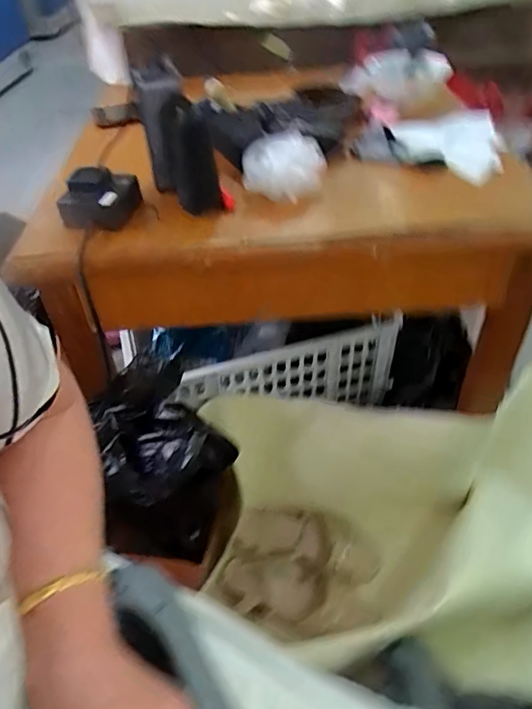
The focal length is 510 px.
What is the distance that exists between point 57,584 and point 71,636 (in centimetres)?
3.4

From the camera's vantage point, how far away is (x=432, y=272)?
1.755 feet

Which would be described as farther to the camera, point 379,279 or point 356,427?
point 356,427

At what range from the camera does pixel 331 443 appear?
0.907m

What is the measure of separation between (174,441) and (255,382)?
12.07 inches

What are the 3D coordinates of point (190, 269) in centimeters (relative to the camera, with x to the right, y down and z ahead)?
(-8.2, -9.3, 55.8)

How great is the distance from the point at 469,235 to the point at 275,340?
18.04 inches

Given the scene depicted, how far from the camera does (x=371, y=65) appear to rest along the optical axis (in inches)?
33.29

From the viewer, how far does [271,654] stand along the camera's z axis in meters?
0.401

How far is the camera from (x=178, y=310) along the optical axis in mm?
607

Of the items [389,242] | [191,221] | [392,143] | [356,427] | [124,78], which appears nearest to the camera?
[389,242]

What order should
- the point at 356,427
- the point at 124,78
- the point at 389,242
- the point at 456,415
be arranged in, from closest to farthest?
1. the point at 389,242
2. the point at 456,415
3. the point at 356,427
4. the point at 124,78

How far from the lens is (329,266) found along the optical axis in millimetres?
552

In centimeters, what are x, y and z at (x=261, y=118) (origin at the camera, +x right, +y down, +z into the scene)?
(-0.6, -30.2, 65.4)

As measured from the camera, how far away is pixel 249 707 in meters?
0.347

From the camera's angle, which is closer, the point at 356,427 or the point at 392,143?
the point at 392,143

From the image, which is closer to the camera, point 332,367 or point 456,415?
point 456,415

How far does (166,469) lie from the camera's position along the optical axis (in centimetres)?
62.6

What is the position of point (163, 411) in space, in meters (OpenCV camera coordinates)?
(-0.134, 0.074, 0.662)

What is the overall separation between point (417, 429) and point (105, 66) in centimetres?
92.4

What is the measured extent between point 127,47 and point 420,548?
1.057m

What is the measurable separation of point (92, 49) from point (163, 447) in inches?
33.60

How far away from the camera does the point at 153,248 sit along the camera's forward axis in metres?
0.559
